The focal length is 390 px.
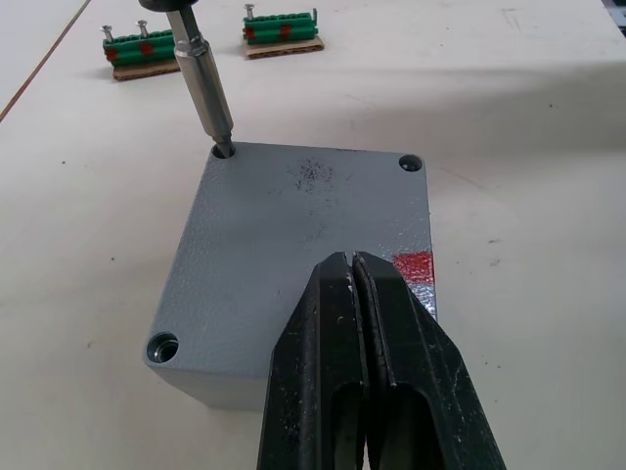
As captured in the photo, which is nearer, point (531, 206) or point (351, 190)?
point (351, 190)

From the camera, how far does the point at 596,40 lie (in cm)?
26.2

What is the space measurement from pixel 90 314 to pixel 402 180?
129mm

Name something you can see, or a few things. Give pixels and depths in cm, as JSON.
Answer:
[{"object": "lid", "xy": [304, 230], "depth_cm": 11.0}]

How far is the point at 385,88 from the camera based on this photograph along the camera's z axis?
0.23 metres

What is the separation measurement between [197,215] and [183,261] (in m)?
0.01

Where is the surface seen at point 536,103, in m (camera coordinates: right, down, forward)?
(0.130, -0.076, 0.223)

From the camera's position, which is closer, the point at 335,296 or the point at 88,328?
the point at 335,296

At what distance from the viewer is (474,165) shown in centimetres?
19.4

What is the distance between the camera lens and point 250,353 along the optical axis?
9.1 cm

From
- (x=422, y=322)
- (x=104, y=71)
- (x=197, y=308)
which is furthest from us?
(x=104, y=71)

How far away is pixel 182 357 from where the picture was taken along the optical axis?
0.09 m

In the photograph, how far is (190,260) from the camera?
104 mm

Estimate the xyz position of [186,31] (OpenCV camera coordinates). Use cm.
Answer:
(-3.1, -4.8, 9.1)

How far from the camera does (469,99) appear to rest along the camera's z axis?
0.22 meters

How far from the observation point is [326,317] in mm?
69
